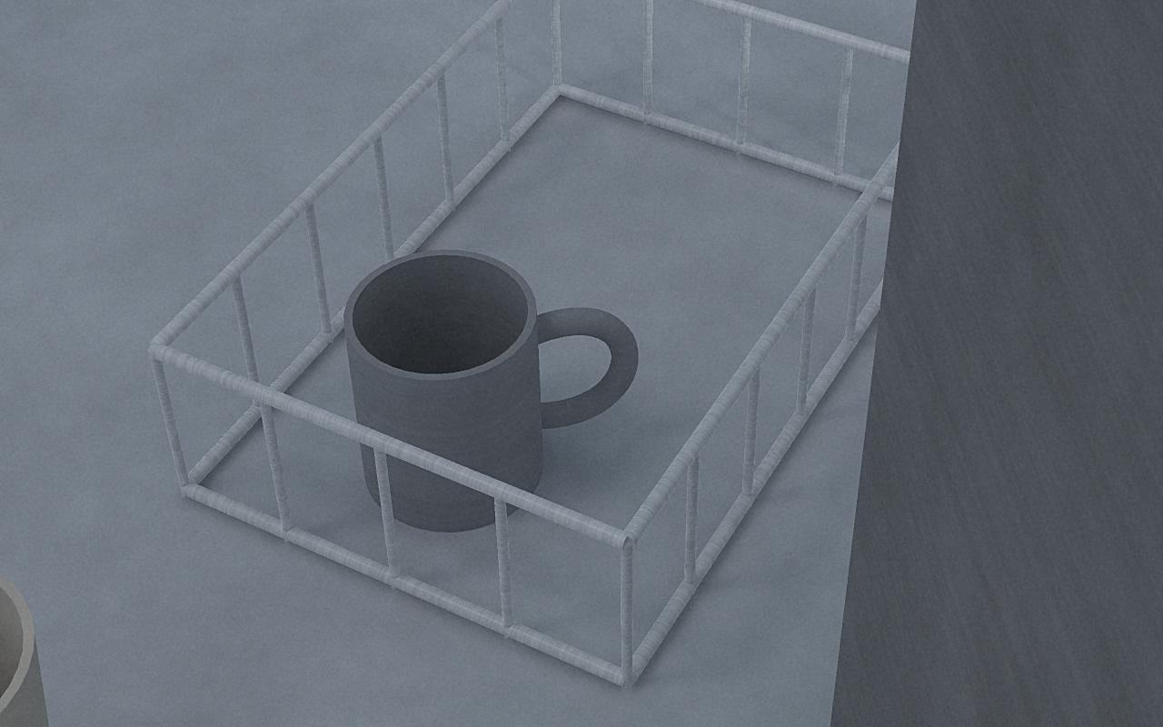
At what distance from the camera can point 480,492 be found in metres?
0.704

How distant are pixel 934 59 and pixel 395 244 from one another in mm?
437

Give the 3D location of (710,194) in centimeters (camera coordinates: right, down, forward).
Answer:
(5.5, -7.2, 85.1)

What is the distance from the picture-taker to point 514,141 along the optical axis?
87.3 centimetres

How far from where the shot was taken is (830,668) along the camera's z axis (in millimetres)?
670

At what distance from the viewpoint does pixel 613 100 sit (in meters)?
0.890

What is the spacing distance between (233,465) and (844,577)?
0.752 feet

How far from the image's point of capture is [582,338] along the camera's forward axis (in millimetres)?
788

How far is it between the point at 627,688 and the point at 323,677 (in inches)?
4.05

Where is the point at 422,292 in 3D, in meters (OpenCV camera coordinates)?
(-0.058, -0.026, 0.719)

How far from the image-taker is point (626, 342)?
707 mm

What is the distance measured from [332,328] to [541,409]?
10.7 cm

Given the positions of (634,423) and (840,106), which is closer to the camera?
(634,423)

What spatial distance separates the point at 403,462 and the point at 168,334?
0.302 ft

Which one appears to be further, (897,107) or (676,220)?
(897,107)

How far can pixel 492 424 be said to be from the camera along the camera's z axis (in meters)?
0.684

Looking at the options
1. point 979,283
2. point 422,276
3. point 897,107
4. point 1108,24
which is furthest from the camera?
point 897,107

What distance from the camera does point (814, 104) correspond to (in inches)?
35.25

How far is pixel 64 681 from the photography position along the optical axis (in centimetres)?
67.1

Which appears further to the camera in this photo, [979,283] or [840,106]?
[840,106]

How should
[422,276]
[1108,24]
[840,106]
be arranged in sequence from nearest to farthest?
[1108,24]
[422,276]
[840,106]

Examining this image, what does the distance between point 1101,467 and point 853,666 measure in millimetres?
238

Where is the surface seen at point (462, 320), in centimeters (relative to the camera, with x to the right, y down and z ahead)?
(-4.4, -1.6, 73.0)
